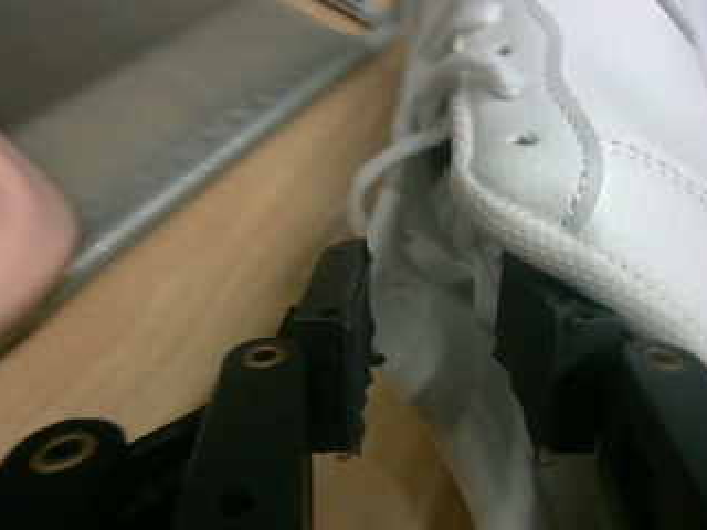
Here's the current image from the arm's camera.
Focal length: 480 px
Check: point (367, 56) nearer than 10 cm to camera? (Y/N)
N
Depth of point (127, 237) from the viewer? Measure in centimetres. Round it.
Roughly 18 cm.
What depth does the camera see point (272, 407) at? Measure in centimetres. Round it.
6 cm, roughly.
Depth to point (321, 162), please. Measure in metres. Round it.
The depth is 0.22 m.
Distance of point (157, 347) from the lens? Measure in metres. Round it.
I'd say 0.17 m.
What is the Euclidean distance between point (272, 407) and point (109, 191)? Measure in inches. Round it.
Approximately 6 in.
